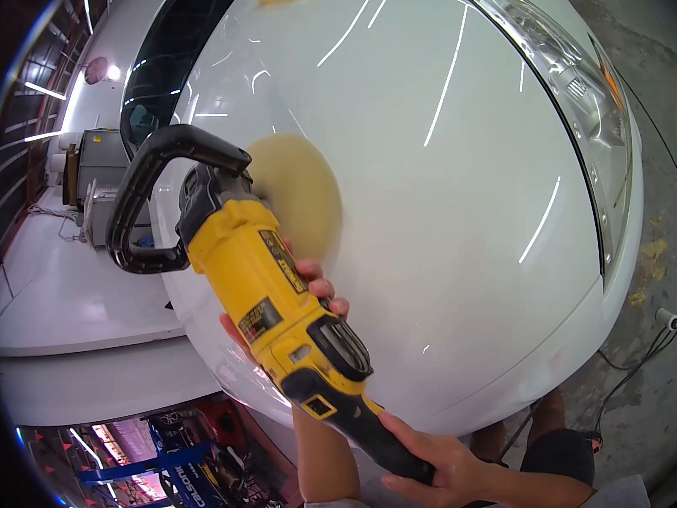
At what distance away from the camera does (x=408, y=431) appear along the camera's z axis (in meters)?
0.186

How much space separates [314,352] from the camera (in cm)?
18.8

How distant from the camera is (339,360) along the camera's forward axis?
0.619 ft

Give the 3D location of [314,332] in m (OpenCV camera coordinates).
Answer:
(-0.020, 0.060, 0.194)

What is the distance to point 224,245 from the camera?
0.207m

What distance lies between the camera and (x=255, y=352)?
8.04 inches

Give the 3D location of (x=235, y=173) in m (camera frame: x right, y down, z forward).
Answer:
(-0.108, -0.082, 0.244)

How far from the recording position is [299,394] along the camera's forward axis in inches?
7.14

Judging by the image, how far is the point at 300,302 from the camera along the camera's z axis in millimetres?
206

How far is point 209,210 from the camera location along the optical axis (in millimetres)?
207

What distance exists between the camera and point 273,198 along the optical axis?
0.343m

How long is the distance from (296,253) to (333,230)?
2.39 inches

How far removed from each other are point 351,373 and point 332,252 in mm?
187

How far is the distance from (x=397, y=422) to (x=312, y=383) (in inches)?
3.46

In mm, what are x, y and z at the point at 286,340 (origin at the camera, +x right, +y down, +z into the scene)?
(-41, 65, 189)
